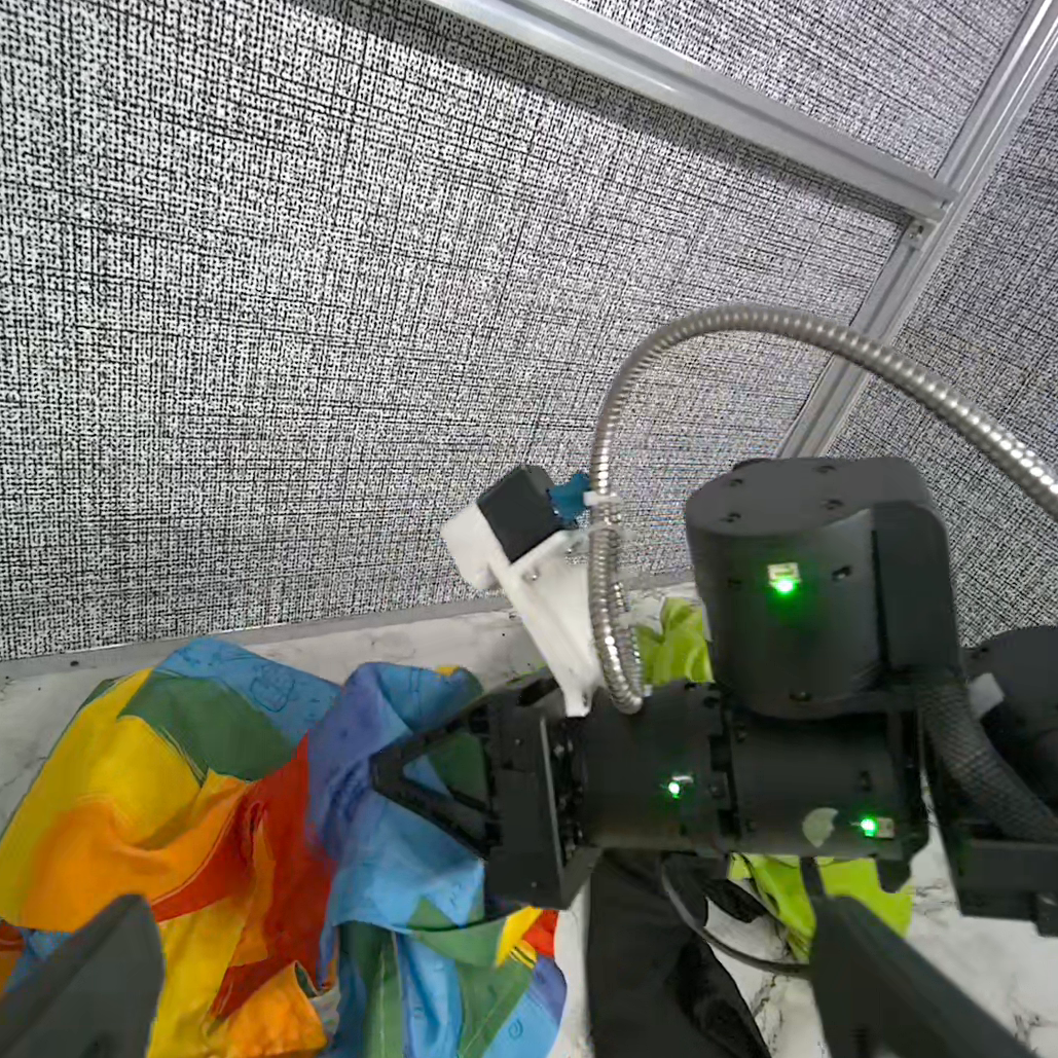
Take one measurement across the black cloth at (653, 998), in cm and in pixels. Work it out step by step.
True span: about 9.6 cm
Endpoints: (589, 1007), (735, 987)
Span in pixels = sqrt((735 - 589)^2 + (1007 - 987)^2) = 147 px
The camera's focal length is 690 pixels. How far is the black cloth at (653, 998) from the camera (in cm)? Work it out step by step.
Distance from the camera = focal length * true span / span in pixels = 690 * 9.6 / 147 = 45.1 cm
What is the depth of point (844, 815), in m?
0.217
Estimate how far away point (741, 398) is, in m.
0.800
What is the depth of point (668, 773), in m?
0.239
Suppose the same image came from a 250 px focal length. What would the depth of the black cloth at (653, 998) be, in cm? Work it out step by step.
Distance from the camera = focal length * true span / span in pixels = 250 * 9.6 / 147 = 16.3 cm
